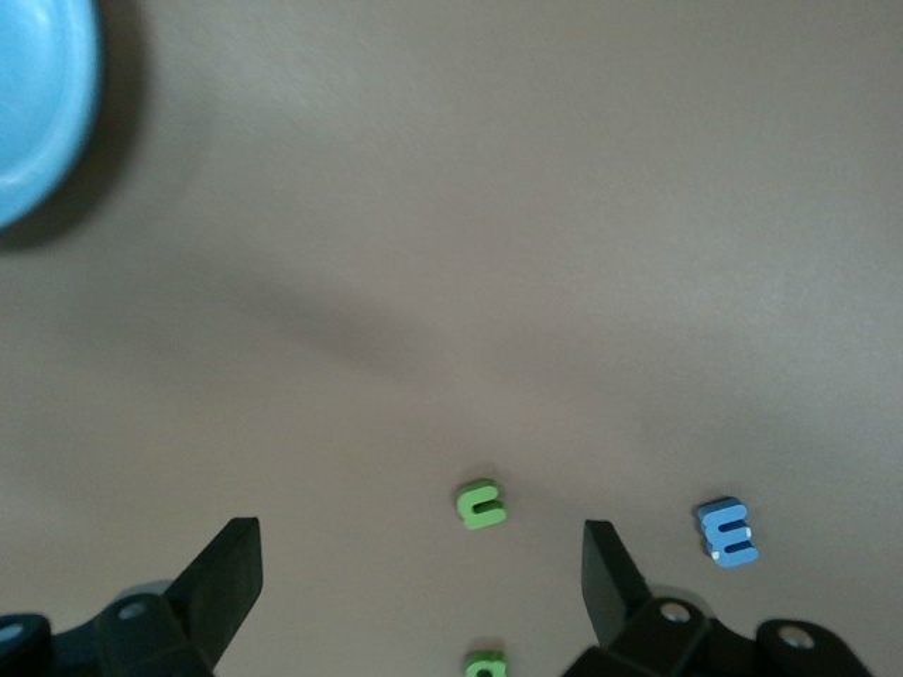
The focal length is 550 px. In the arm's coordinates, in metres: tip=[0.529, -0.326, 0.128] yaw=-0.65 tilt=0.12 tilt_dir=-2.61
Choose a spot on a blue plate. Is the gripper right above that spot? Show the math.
Blue plate: pixel (51, 50)
Going straight down, the gripper lands at: (448, 408)
Error right in the picture: about -0.186 m
Error up in the picture: about 0.184 m
Picture right, in the arm's axes = (cos(yaw), sin(yaw)) = (cos(-0.65), sin(-0.65)) = (0.796, -0.605)
Picture up, in the arm's axes = (-sin(yaw), cos(yaw)) = (0.605, 0.796)
Move = error right * picture right + error up * picture up = -0.186 * (0.796, -0.605) + 0.184 * (0.605, 0.796) = (-0.037, 0.259) m
Target = tip + move = (0.529, -0.326) + (-0.037, 0.259) = (0.492, -0.067) m
Length of the move = sqrt((-0.037)^2 + 0.259^2) = 0.262 m
Lined up (within 0.02 m)? 0.262 >= 0.02, so no
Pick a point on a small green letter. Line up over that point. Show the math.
Small green letter: pixel (481, 511)
Going straight down, the gripper lands at: (448, 408)
Error right in the picture: about 0.017 m
Error up in the picture: about -0.059 m
Picture right, in the arm's axes = (cos(yaw), sin(yaw)) = (cos(-0.65), sin(-0.65)) = (0.796, -0.605)
Picture up, in the arm's axes = (-sin(yaw), cos(yaw)) = (0.605, 0.796)
Move = error right * picture right + error up * picture up = 0.017 * (0.796, -0.605) + (-0.059) * (0.605, 0.796) = (-0.022, -0.057) m
Target = tip + move = (0.529, -0.326) + (-0.022, -0.057) = (0.507, -0.383) m
Length of the move = sqrt((-0.022)^2 + (-0.057)^2) = 0.061 m
Already lined up (within 0.02 m)? 0.061 >= 0.02, so no
